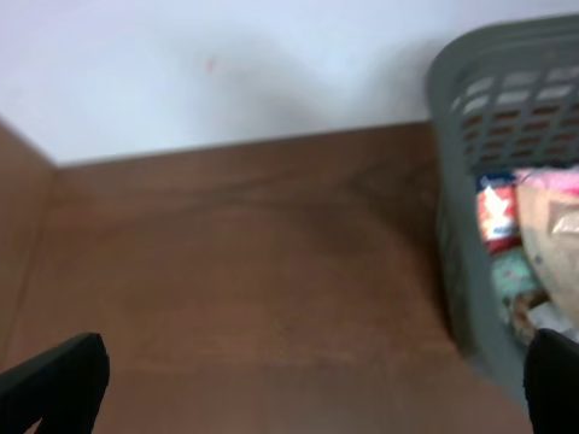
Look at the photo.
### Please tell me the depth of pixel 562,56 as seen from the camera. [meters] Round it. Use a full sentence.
Pixel 562,56 sits 0.33 m from the camera.

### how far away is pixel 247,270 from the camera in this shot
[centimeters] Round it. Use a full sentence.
Relative to the camera, pixel 247,270 sits at a depth of 57 cm.

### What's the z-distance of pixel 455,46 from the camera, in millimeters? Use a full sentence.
Seen from the camera, pixel 455,46 lies at a depth of 328 mm.

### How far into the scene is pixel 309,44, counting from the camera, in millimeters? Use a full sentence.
Seen from the camera, pixel 309,44 lies at a depth of 489 mm.

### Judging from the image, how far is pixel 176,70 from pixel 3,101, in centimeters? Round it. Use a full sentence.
The 3D distance between pixel 176,70 and pixel 3,101 comes to 27 cm.

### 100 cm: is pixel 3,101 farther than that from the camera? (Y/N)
N

